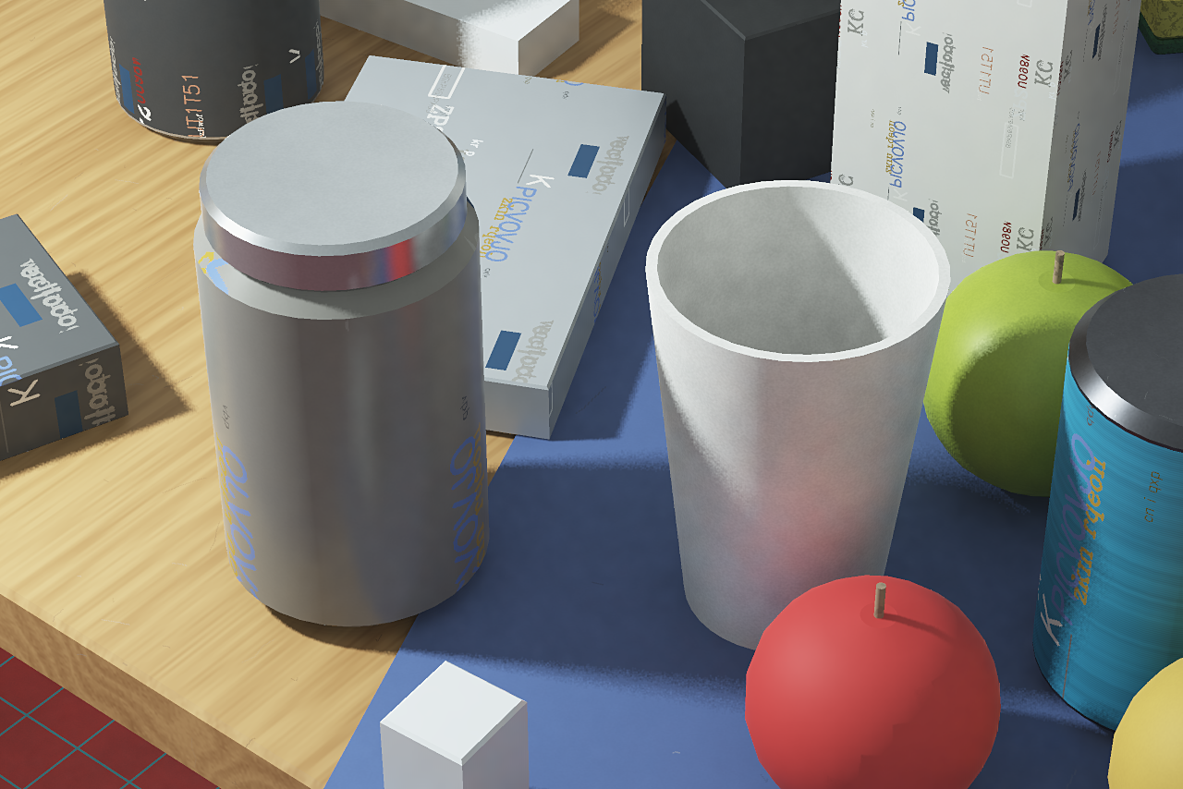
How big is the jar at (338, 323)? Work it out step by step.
Real size ≈ 14.6 cm
Edge pixels: (331, 102), (349, 626)
Apparent size = √((349 - 331)² + (626 - 102)²) = 524 px
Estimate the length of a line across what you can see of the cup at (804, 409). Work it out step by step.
Real size ≈ 7.0 cm
Edge pixels: (664, 427), (923, 395)
Apparent size = √((923 - 664)² + (427 - 395)²) = 261 px
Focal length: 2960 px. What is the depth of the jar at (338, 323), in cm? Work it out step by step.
Depth = focal length · real size / apparent size = 2960 · 14.6 / 524 = 82.5 cm
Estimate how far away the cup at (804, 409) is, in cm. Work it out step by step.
Depth = focal length · real size / apparent size = 2960 · 7.0 / 261 = 79.4 cm
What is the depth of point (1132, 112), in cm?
103.6
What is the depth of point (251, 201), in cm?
76.4
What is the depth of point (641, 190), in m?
0.990
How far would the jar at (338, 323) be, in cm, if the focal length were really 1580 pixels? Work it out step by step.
Depth = focal length · real size / apparent size = 1580 · 14.6 / 524 = 44.0 cm
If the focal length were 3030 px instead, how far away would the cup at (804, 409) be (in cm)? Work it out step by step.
Depth = focal length · real size / apparent size = 3030 · 7.0 / 261 = 81.3 cm
